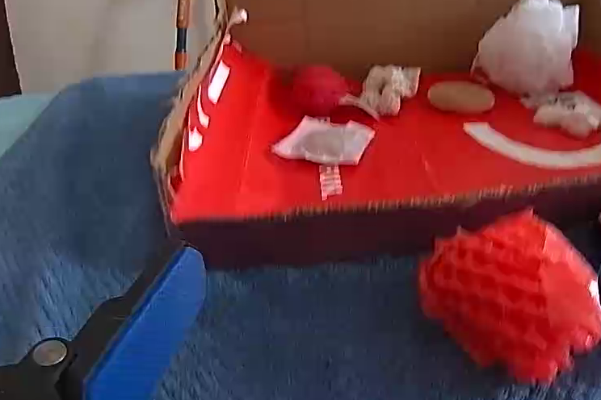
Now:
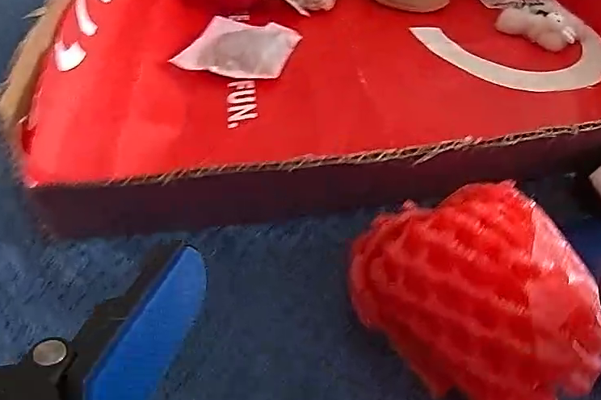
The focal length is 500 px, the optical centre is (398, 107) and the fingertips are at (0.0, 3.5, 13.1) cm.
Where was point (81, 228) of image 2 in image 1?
[209, 262]
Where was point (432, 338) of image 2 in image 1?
[474, 314]
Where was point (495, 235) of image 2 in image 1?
[519, 241]
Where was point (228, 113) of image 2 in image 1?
[320, 189]
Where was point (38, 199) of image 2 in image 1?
[180, 235]
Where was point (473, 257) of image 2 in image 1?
[503, 255]
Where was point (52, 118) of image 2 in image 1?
[188, 180]
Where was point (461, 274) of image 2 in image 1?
[494, 267]
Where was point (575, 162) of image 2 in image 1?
[590, 211]
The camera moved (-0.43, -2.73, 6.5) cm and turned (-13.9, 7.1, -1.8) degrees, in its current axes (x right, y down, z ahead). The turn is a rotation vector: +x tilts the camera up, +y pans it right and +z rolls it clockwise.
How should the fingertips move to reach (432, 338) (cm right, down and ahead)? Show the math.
Match in image 1: (474, 314)
Lens distortion: large, but it has little effect on this depth
With the camera's turn undone = (474, 314) rotated by (13.9, -7.1, 1.8) degrees = (404, 182)
Shift in y = 182 − 338 = -156 px
Pixels from centre = 182 − 107 = 75 px
Depth = (focal length × move down − pixels from centre × move ahead) ÷ shift = (500 × (-2.73) − 75 × 6.5) ÷ (-156) = (-1365 − 487.5) ÷ (-156) = -1852.5 ÷ (-156) = 11.9 cm
Right of the camera ≈ 0.9 cm
Down from the camera ≈ 6.0 cm
Offset = (right, down, depth) − fingertips = (0.9, 6.0, 11.9) − (0.0, 3.5, 13.1) = (0.9, 2.5, -1.2) cm
Between the fingers? no
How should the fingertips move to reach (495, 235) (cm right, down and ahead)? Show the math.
Match in image 1: (519, 241)
Lens distortion: small
With the camera's turn undone = (519, 241) rotated by (13.9, -7.1, 1.8) degrees = (450, 118)
Shift in y = 118 − 235 = -117 px
Pixels from centre = 118 − 107 = 11 px
Depth = (focal length × move down − pixels from centre × move ahead) ÷ shift = (500 × (-2.73) − 11 × 6.5) ÷ (-117) = (-1365 − 71.5) ÷ (-117) = -1436.5 ÷ (-117) = 12.3 cm
Right of the camera ≈ 2.5 cm
Down from the camera ≈ 3.2 cm
Offset = (right, down, depth) − fingertips = (2.5, 3.2, 12.3) − (0.0, 3.5, 13.1) = (2.5, -0.3, -0.8) cm
Between the fingers? maybe
